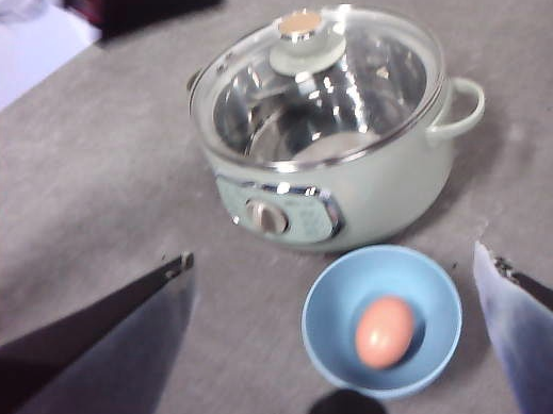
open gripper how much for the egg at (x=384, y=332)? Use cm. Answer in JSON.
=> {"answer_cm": 4.4}
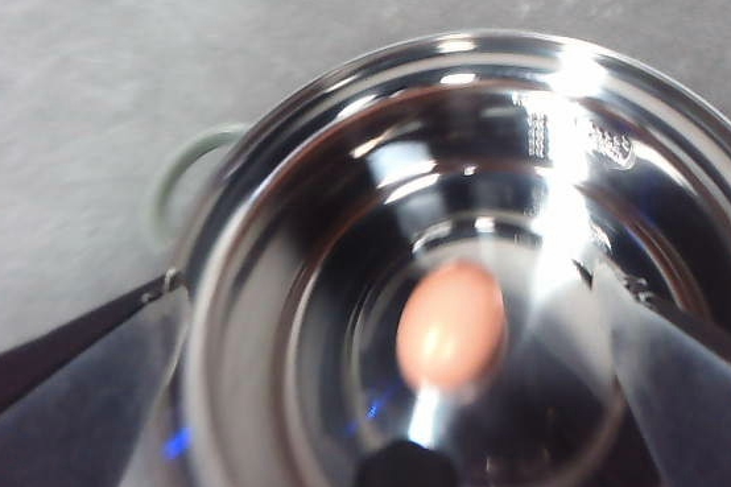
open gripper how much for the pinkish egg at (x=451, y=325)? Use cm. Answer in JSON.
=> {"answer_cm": 4.6}
